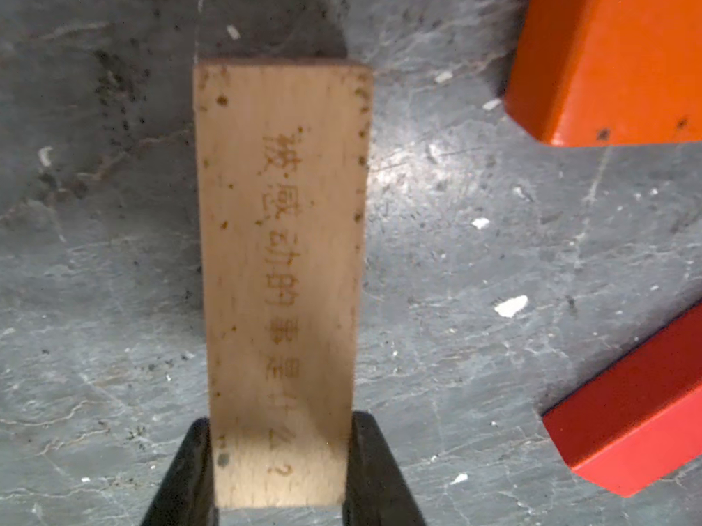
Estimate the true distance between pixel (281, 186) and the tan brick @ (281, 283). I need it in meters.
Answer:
roughly 0.015 m
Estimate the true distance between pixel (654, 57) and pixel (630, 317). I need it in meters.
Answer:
roughly 0.080 m
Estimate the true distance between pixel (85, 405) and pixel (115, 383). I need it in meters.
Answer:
roughly 0.011 m
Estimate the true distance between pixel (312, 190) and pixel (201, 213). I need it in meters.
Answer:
roughly 0.017 m
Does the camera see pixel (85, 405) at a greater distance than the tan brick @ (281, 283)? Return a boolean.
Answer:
True
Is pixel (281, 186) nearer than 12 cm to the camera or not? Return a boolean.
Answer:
True
